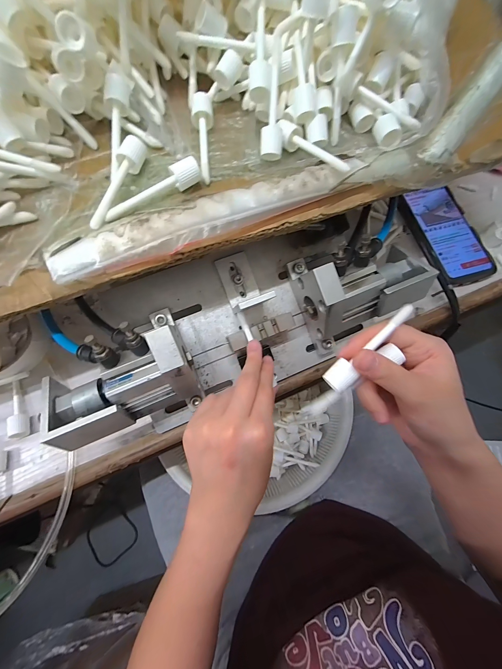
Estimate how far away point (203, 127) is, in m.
0.220
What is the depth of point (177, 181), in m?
0.198
